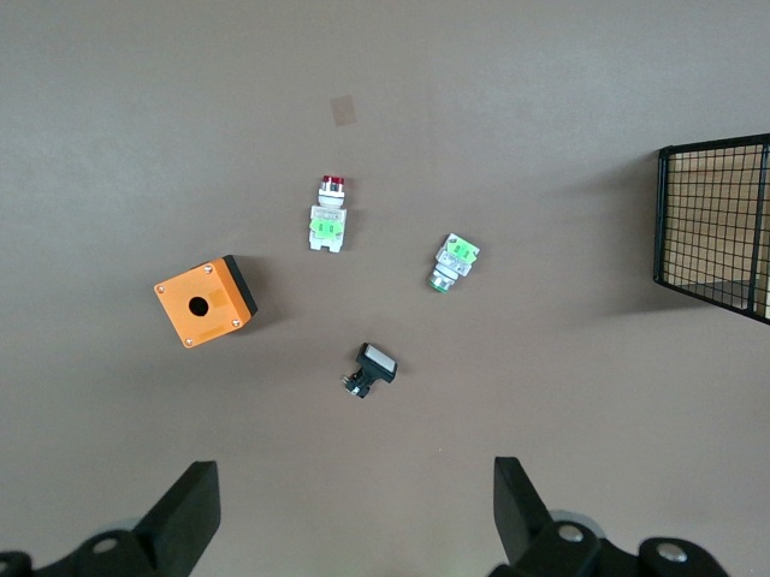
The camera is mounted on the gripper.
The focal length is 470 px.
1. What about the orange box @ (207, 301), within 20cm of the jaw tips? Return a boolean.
False
